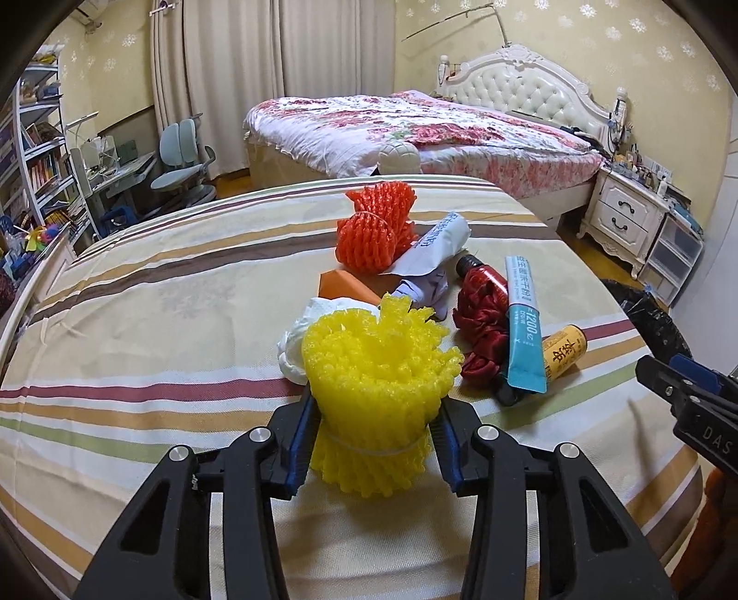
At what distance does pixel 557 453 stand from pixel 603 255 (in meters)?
2.005

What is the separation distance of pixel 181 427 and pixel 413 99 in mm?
2529

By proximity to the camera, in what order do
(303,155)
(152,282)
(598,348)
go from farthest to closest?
(303,155) → (152,282) → (598,348)

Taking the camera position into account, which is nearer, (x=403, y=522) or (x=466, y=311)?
(x=403, y=522)

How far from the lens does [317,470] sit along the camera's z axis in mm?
110

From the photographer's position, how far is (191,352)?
0.159 meters

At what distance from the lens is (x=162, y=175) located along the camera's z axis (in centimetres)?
161.5

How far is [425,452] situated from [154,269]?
0.980 feet

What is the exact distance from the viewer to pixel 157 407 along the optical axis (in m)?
0.127

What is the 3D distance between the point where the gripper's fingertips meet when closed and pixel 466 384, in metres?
0.053

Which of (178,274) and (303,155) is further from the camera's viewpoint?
(303,155)

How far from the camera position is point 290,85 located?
1955 millimetres

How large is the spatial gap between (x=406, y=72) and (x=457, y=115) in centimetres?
203.6

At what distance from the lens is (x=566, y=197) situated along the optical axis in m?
1.132

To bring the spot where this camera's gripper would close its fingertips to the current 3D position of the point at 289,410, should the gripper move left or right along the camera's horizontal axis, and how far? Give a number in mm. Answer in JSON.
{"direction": "left", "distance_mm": 28}

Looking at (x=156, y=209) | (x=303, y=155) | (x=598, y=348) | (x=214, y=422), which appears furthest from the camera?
(x=156, y=209)

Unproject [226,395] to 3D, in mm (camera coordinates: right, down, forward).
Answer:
(-82, 48, 139)

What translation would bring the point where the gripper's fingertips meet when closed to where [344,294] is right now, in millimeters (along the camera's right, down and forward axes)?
(-17, -44, 40)

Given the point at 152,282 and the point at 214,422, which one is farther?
the point at 152,282

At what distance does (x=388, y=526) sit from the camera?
94 millimetres

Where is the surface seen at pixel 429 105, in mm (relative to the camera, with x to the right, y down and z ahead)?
(428, -1539, 1695)

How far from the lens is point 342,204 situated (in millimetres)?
305

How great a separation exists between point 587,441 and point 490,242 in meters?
0.194

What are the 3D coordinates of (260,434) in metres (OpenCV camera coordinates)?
(-0.033, 0.036, 0.073)

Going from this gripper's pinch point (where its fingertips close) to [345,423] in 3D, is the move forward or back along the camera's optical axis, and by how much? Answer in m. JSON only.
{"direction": "back", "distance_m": 0.041}

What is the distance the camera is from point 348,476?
3.95 inches

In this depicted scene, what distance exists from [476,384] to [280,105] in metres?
1.910
